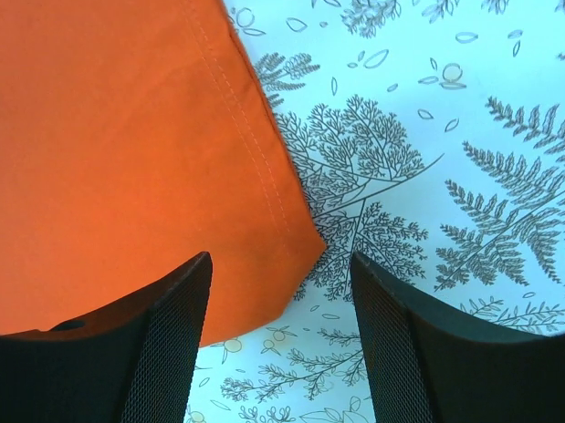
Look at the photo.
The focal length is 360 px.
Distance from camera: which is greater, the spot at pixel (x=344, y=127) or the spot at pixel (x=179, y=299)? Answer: The spot at pixel (x=344, y=127), by depth.
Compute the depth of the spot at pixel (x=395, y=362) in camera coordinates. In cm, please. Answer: The depth is 9.1 cm.
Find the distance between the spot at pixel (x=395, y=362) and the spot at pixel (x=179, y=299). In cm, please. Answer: It's about 6.3 cm.
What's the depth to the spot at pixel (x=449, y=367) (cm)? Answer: Maybe 6.1 cm.
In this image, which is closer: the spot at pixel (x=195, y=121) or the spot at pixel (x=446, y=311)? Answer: Pretty sure it's the spot at pixel (x=446, y=311).
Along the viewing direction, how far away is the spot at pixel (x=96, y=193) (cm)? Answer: It's 20.6 cm away.
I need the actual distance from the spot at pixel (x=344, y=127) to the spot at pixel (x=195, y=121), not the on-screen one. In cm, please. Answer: I'd say 7.4 cm.
